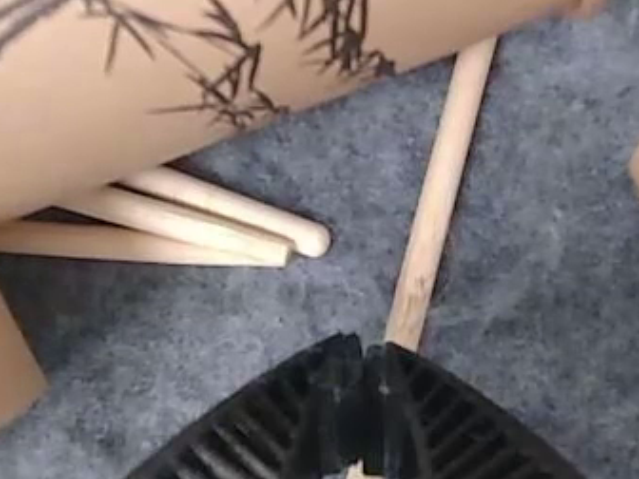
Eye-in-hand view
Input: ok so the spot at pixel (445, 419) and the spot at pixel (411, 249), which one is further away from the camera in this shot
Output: spot at pixel (411, 249)
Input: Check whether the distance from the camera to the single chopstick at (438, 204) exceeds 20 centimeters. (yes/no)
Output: No.
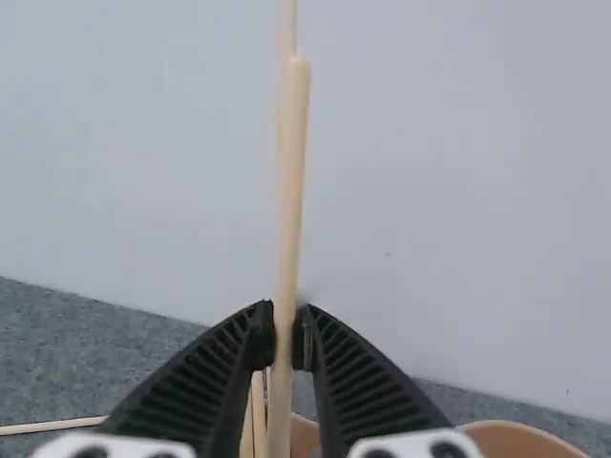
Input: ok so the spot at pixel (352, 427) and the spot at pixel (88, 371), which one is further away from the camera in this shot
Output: spot at pixel (88, 371)
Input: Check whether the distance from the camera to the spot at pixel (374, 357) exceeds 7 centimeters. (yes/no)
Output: Yes.
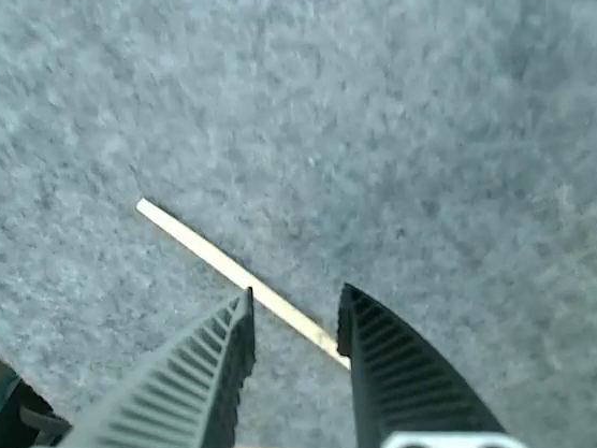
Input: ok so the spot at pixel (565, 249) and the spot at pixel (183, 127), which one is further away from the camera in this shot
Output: spot at pixel (565, 249)
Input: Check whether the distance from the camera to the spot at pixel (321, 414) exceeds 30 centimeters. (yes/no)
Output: No.
